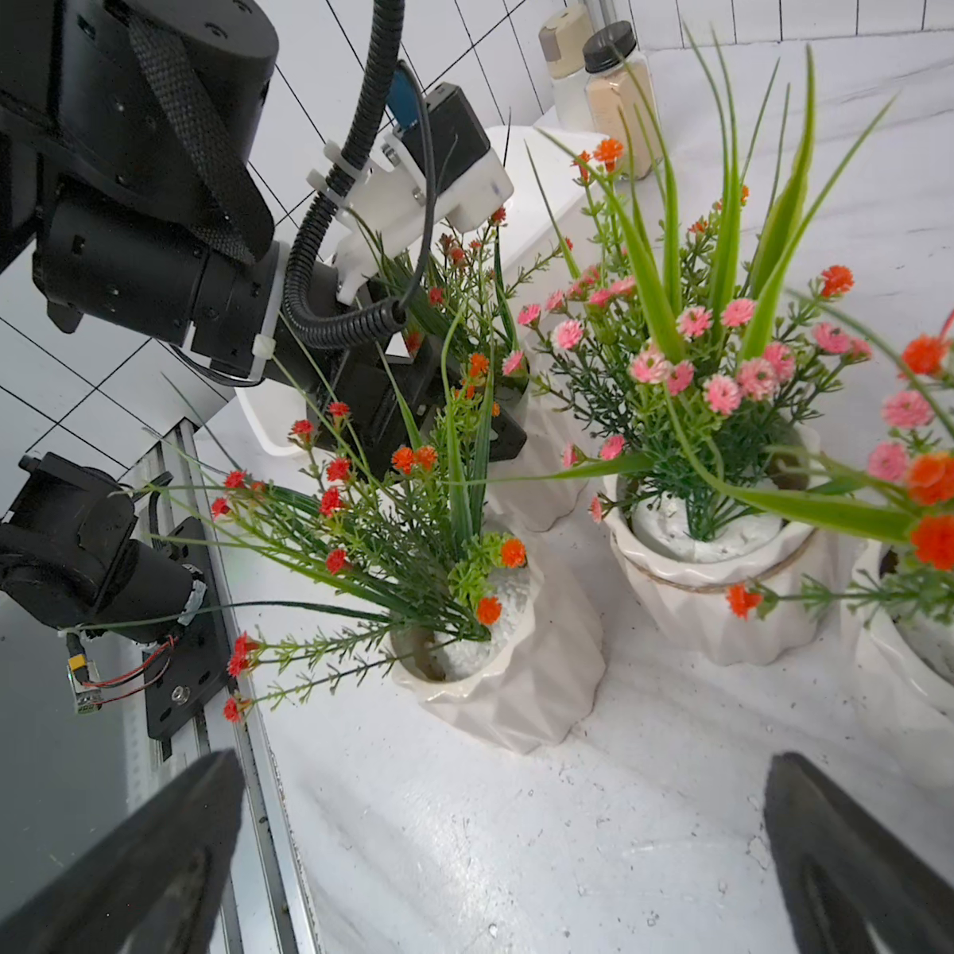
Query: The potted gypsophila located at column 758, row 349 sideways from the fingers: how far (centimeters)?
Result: 7.0 cm to the right
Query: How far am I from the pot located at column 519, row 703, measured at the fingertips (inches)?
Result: About 5.2 in
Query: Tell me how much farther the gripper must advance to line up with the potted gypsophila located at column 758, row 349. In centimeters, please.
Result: About 8.5 cm
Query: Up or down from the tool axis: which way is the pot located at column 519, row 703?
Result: Down
